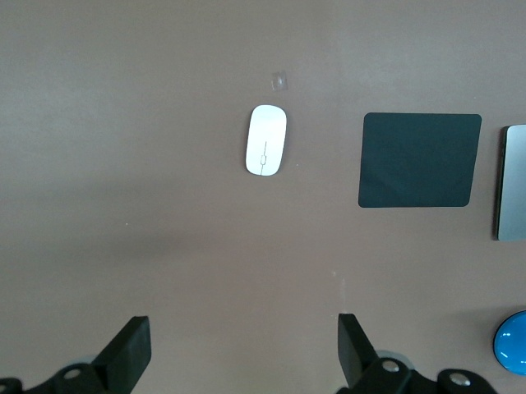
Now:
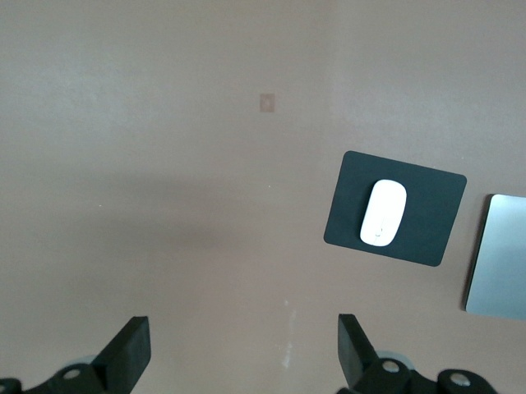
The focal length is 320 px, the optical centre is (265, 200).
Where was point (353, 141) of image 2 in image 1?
[371, 102]
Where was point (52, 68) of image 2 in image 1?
[39, 89]
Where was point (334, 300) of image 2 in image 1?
[378, 260]
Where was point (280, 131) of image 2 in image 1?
[298, 107]
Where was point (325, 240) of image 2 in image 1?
[360, 205]
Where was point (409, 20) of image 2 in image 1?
out of view
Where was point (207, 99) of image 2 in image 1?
[217, 89]
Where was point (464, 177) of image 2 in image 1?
[479, 116]
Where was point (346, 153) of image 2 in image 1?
[366, 115]
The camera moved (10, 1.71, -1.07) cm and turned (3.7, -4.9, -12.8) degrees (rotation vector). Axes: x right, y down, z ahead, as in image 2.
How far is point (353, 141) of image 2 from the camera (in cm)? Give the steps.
In image 1: (371, 102)
Lens distortion: small
With the camera's turn undone = (371, 102) rotated by (-3.7, 4.9, 12.8) degrees = (418, 150)
Parallax in x = 418 − 353 = 65 px
Pixels from centre = 418 − 265 = 153 px
Depth = (focal length × move right − pixels from centre × move ahead) ÷ parallax = (320 × 10 − 153 × (-1.07)) ÷ 65 = (3200 − (-163.71)) ÷ 65 = 3363.71 ÷ 65 = 51.7 cm
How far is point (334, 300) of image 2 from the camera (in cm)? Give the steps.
In image 1: (378, 260)
Lens distortion: small
With the camera's turn undone = (378, 260) rotated by (-3.7, 4.9, 12.8) degrees = (392, 312)
Parallax in x = 392 − 334 = 58 px
Pixels from centre = 392 − 265 = 127 px
Depth = (focal length × move right − pixels from centre × move ahead) ÷ parallax = (320 × 10 − 127 × (-1.07)) ÷ 58 = (3200 − (-135.89)) ÷ 58 = 3335.89 ÷ 58 = 57.5 cm
